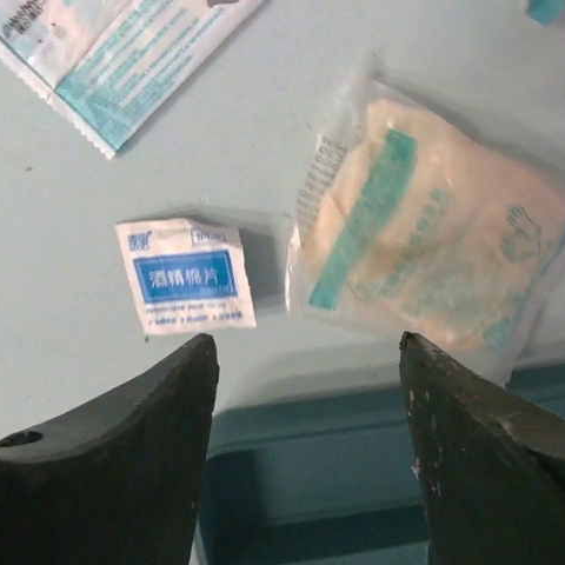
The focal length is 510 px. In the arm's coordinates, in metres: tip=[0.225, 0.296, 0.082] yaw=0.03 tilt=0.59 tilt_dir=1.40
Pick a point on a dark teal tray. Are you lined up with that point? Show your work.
Dark teal tray: at (310, 491)
Spot straight below the gripper: (287, 279)
Gap right in the picture ≈ 0.010 m
Gap up in the picture ≈ -0.114 m
Picture right, in the arm's axes = (cos(yaw), sin(yaw)) = (cos(0.03), sin(0.03)) = (1.000, 0.030)
Picture up, in the arm's axes = (-sin(yaw), cos(yaw)) = (-0.030, 1.000)
Move = gap right × picture right + gap up × picture up = 0.010 × (1.000, 0.030) + (-0.114) × (-0.030, 1.000) = (0.013, -0.114) m
Target = tip + move = (0.225, 0.296) + (0.013, -0.114) = (0.238, 0.182) m
Distance to move = √(0.013² + (-0.114)²) = 0.115 m
Lined up (within 0.02 m)? 0.115 ≥ 0.02, so no
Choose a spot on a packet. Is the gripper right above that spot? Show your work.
Packet: at (101, 53)
Spot straight below the gripper: (287, 279)
Gap right in the picture ≈ -0.064 m
Gap up in the picture ≈ 0.086 m
Picture right, in the arm's axes = (cos(yaw), sin(yaw)) = (cos(0.03), sin(0.03)) = (1.000, 0.030)
Picture up, in the arm's axes = (-sin(yaw), cos(yaw)) = (-0.030, 1.000)
Move = gap right × picture right + gap up × picture up = -0.064 × (1.000, 0.030) + 0.086 × (-0.030, 1.000) = (-0.067, 0.084) m
Target = tip + move = (0.225, 0.296) + (-0.067, 0.084) = (0.158, 0.380) m
Distance to move = √((-0.067)² + 0.084²) = 0.107 m
Lined up (within 0.02 m)? 0.107 ≥ 0.02, so no
